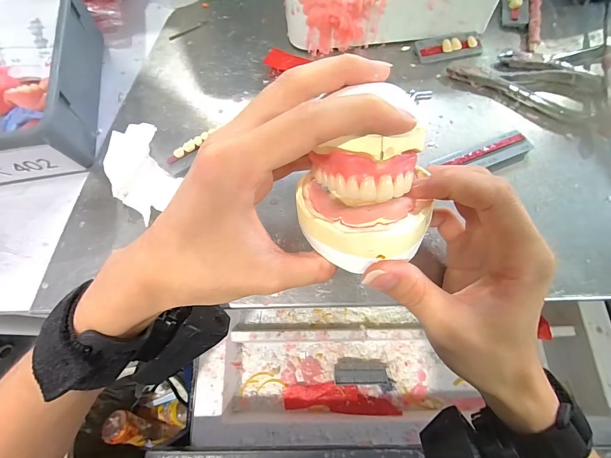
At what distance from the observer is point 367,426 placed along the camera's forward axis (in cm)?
31.7

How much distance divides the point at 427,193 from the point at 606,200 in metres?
0.19

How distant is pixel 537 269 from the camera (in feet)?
0.49

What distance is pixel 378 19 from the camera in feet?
0.92

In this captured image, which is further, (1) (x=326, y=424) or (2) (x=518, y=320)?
(1) (x=326, y=424)

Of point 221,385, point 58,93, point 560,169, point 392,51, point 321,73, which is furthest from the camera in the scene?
point 221,385

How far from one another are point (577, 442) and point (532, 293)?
0.315ft

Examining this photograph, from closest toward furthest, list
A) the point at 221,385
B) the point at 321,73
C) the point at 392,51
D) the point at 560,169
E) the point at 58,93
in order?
the point at 321,73
the point at 58,93
the point at 560,169
the point at 392,51
the point at 221,385

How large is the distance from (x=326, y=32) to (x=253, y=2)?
108 mm

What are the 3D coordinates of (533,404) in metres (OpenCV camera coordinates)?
(0.127, 0.097, 0.173)

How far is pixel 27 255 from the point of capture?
9.80 inches

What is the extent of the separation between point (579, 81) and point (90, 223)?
42.9 centimetres

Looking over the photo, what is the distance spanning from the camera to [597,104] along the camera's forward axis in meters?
0.27

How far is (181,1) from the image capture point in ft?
1.10

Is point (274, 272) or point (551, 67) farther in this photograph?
point (551, 67)

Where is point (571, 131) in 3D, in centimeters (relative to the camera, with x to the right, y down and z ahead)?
(22.4, -8.2, 26.3)

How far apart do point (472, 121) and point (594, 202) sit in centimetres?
11.1

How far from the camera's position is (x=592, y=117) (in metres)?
0.27

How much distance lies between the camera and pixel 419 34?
0.977 feet

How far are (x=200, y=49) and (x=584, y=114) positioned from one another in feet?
1.17

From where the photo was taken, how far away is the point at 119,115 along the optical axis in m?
0.29

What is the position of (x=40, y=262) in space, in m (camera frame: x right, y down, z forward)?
(-0.204, 0.026, 0.246)

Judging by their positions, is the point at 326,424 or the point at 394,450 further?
the point at 326,424
